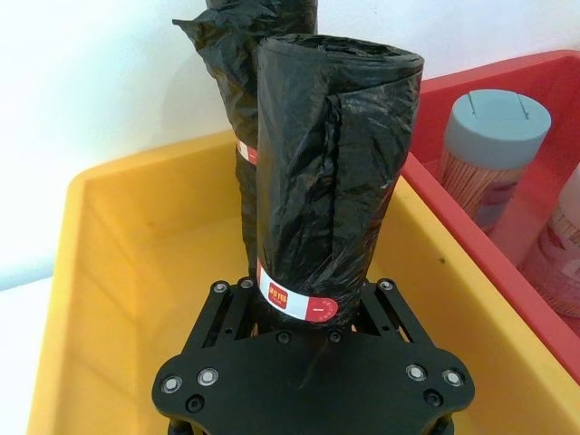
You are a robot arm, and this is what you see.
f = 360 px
What distance is the spot at pixel (282, 81) from the camera at? Tell me briefly.
Answer: Close to 8.5 cm.
What depth would a depth sensor at the camera report for the spot at pixel (73, 142)? Tell me briefly.
Answer: Looks like 21.4 cm.
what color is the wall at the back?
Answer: white
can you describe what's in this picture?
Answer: a black gripper is holding a roll of black plastic bags over a yellow bin, with another black roll behind it and a red bin with toothpick containers on the right.
Under 20 cm from the camera, the garbage bag at (335, 172)?
Answer: yes
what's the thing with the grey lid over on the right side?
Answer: a clear container of toothpicks
